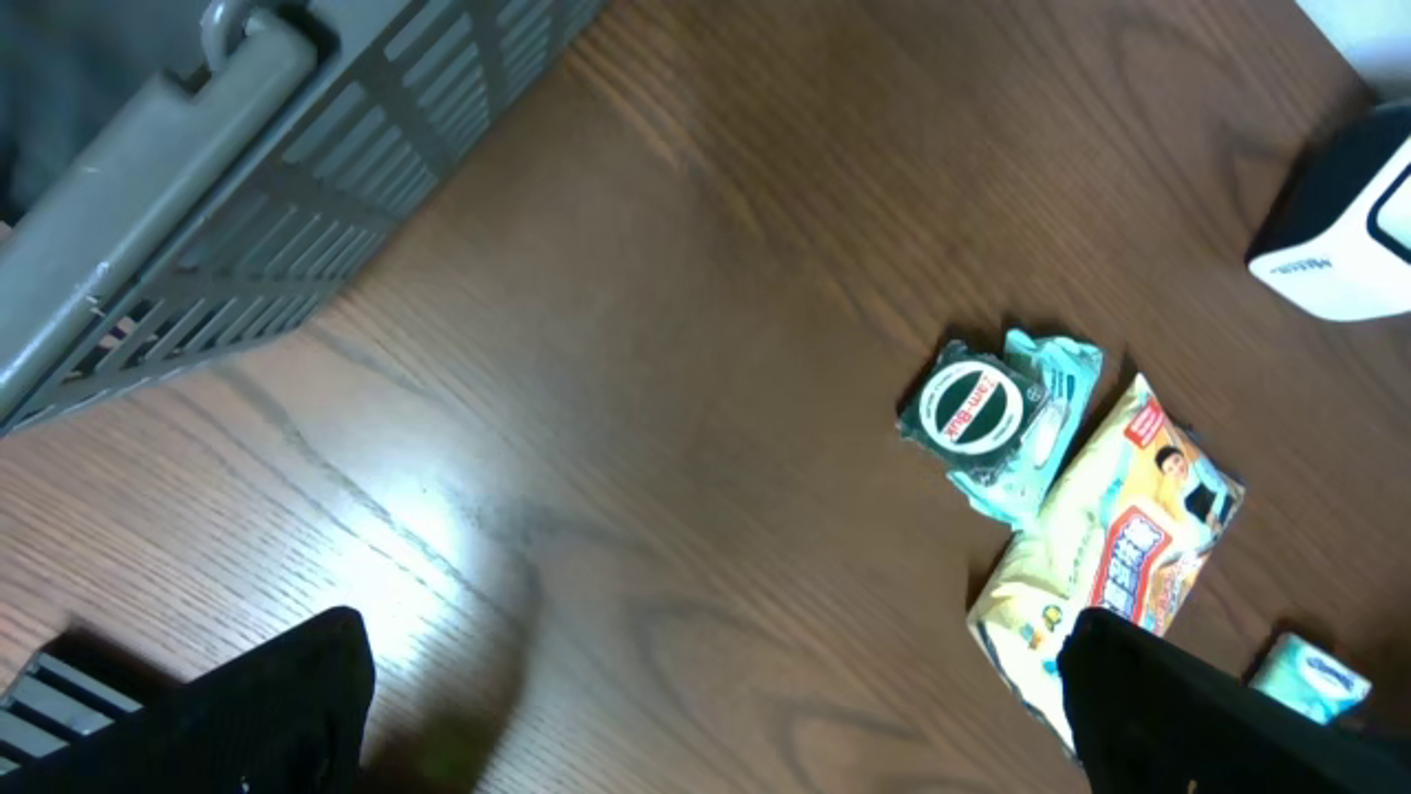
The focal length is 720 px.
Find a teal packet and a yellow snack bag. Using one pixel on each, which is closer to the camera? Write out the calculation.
Teal packet: at (1306, 680), depth ≈ 48.6 cm
Yellow snack bag: at (1143, 499), depth ≈ 43.5 cm
Compare the depths: 43.5 < 48.6
Closer to the camera: yellow snack bag
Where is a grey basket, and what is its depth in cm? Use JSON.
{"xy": [296, 195], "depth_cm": 20.3}
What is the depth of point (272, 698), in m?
0.077
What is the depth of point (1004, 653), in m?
0.424
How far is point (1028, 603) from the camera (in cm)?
42.2
